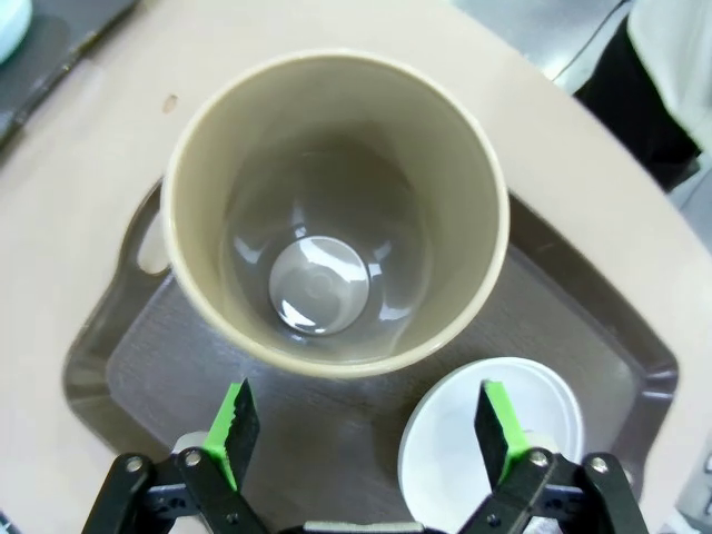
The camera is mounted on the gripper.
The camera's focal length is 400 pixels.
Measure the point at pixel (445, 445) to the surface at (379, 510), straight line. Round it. 0.07 metres
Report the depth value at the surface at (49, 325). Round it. 0.22 metres
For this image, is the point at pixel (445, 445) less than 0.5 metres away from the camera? yep
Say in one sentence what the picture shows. A robot gripper with green-edged fingers is over a gray-brown tray that holds a white round dish, with a large beige container seen from above.
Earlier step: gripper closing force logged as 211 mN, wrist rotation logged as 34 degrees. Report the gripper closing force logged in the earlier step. 211 mN
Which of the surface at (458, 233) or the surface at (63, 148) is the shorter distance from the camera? the surface at (458, 233)
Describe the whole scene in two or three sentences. A gray-brown tray with a handle cutout rests on a light-colored table with a curved edge. A deep beige container with a shiny interior and a white round dish are over the tray, and two black gripper fingers with bright green edges reach in from the bottom. Part of another dark tray is visible at the top left, and dark and white material appears beyond the table at the top right.
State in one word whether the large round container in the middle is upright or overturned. Upright
